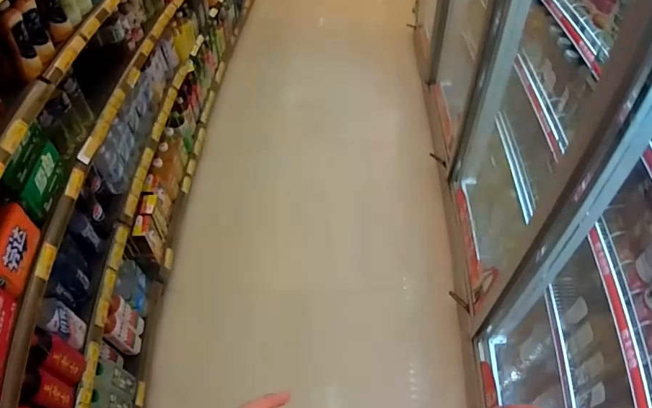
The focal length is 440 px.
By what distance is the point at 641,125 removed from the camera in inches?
24.15

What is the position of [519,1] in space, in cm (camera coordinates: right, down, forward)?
(54.6, -61.5, 112.0)

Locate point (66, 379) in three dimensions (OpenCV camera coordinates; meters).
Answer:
(-0.671, 0.413, 0.915)

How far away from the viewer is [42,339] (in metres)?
0.865

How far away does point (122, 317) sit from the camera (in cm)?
131.5

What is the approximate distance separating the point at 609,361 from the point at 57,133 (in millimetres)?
1428

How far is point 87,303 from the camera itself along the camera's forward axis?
1.120 m

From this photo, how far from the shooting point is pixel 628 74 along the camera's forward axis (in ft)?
1.795

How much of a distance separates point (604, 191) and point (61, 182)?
124.4cm

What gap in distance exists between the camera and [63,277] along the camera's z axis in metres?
1.033

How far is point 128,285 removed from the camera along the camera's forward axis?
4.520 ft

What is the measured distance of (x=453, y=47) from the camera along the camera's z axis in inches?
77.86

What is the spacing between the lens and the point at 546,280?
3.449ft

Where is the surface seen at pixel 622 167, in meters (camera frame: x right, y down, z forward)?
(0.561, -0.087, 0.708)
